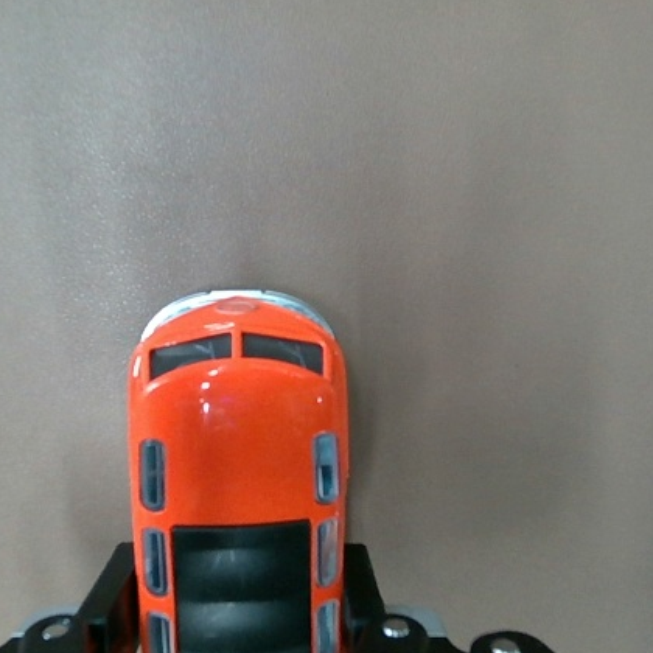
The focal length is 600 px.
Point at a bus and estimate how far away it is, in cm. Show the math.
Location: (237, 370)
Edge pixels: (132, 500), (344, 500)
Size in pixels = 344 - 132 = 212 px
Actual size ≈ 4.2 cm
Depth = focal length × actual size / size in pixels = 600 × 4.2 / 212 = 11.9 cm
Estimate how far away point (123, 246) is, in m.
0.162
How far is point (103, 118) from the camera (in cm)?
15.7
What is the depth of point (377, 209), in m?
0.163
